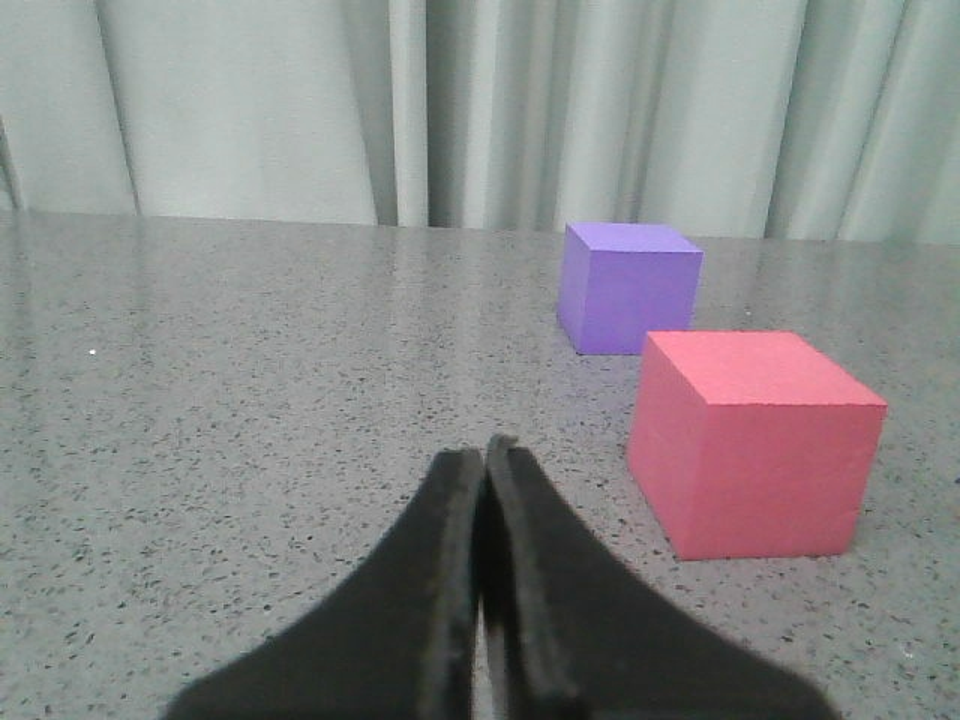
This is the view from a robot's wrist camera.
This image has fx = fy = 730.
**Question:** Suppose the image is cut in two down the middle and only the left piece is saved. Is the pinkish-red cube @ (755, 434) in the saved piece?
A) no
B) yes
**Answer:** A) no

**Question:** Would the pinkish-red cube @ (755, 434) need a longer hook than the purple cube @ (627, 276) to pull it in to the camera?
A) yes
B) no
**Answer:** B) no

